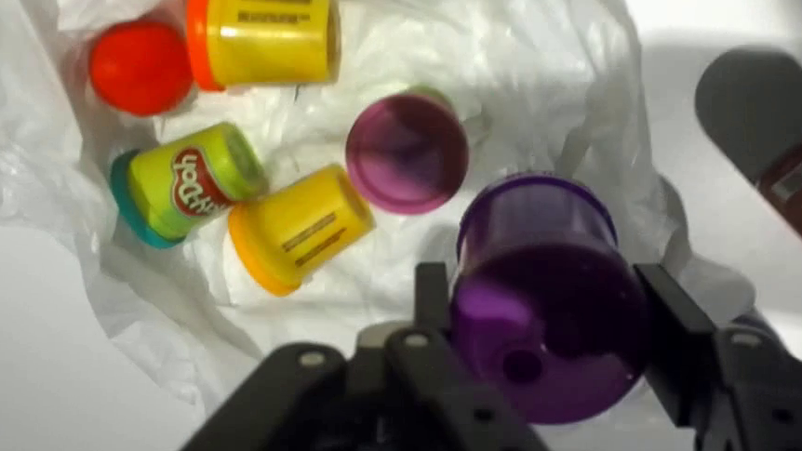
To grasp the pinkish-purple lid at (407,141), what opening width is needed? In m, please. roughly 0.051 m
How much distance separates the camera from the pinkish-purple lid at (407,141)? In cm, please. Roughly 28.1 cm from the viewpoint.
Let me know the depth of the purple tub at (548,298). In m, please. Looks like 0.150 m.
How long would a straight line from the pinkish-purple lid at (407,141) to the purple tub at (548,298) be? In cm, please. ~14.3 cm
